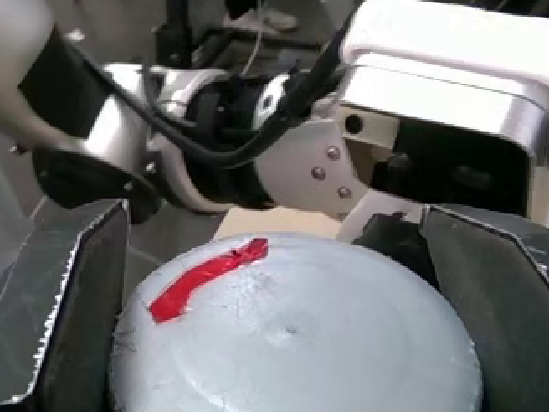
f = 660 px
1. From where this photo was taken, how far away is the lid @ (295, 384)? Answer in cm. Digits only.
7.7
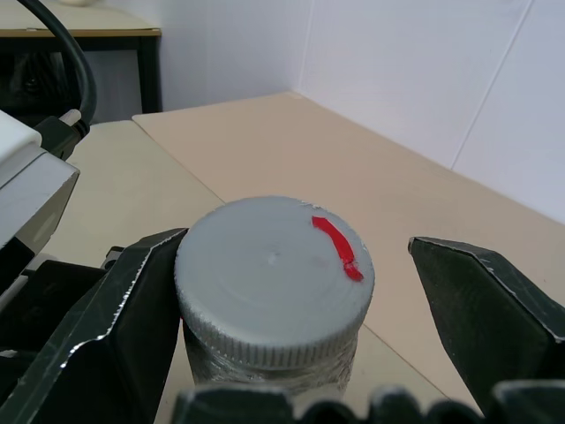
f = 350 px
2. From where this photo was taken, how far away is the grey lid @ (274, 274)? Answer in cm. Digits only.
7.3
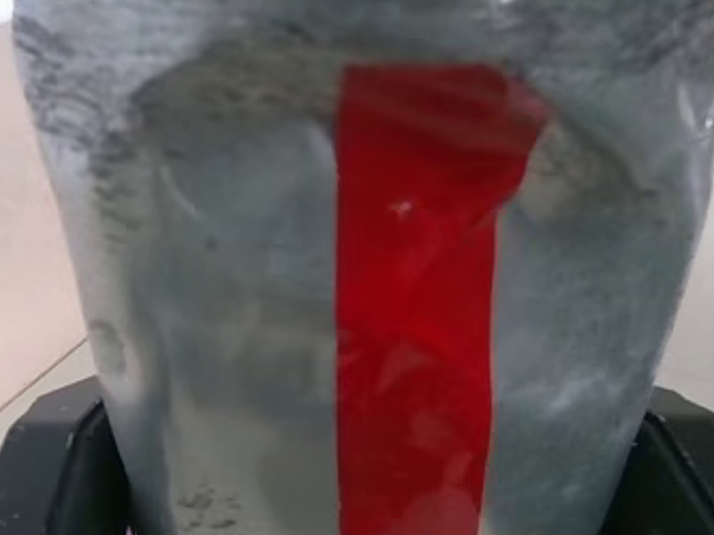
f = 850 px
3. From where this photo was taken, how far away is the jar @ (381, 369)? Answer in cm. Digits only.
5.9
